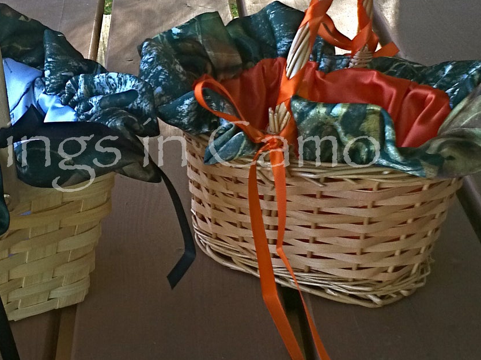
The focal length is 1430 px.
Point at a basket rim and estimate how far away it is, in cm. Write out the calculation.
Position in the image: (313, 166)
Edges: (186, 145), (459, 182)
Apparent size = √((459 - 186)² + (182 - 145)²) = 275 px
Actual size ≈ 21.2 cm
Depth = focal length × actual size / apparent size = 1430 × 21.2 / 275 = 110.2 cm
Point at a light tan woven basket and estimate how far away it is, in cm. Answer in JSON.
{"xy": [36, 214], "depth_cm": 111.4}
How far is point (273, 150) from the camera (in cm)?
109.8
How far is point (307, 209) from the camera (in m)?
1.133
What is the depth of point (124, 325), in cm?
118.2
